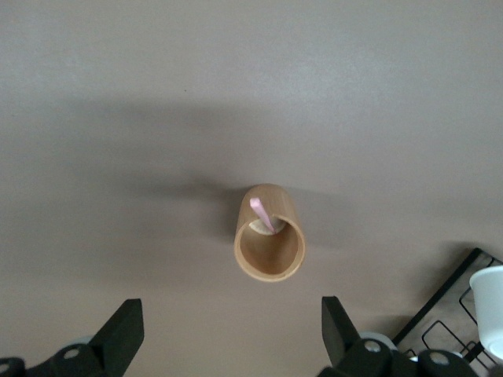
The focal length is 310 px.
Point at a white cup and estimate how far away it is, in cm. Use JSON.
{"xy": [490, 307], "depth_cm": 36.1}
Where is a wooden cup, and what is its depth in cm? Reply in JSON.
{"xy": [269, 236], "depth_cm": 44.3}
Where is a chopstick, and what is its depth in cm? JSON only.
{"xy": [259, 210], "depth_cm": 32.8}
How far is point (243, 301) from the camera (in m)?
0.503
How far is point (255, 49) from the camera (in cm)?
38.7
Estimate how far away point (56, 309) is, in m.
0.517
